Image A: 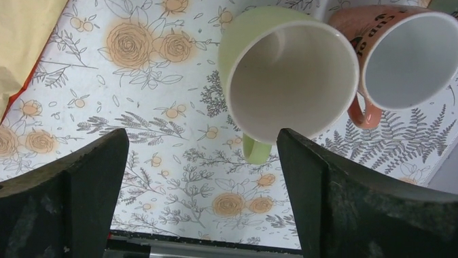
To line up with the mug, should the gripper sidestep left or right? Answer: right
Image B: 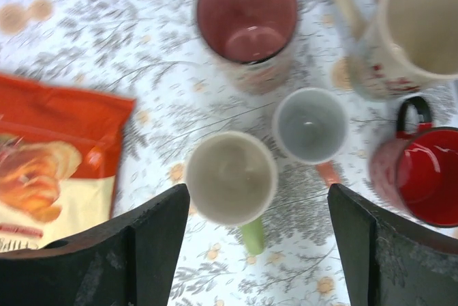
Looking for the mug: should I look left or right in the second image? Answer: right
